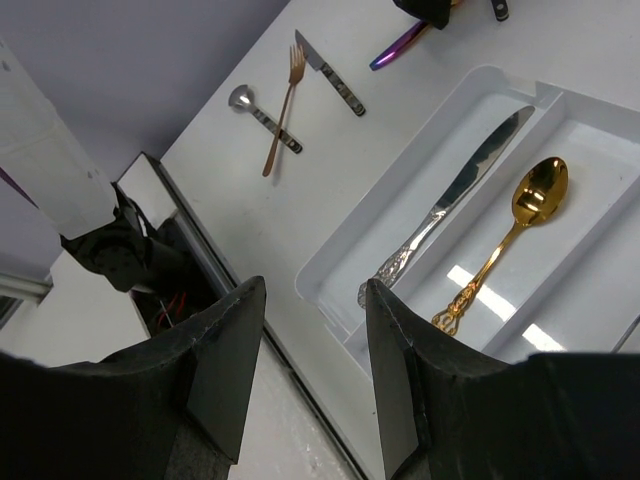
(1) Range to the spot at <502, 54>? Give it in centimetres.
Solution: 37.8
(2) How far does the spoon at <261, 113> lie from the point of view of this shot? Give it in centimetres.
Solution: 53.8
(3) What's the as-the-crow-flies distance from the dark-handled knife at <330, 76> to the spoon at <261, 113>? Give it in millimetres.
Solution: 110
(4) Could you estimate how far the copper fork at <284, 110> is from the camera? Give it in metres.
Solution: 0.521
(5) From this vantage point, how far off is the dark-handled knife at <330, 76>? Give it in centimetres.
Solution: 49.1
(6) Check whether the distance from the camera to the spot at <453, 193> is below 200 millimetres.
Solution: no
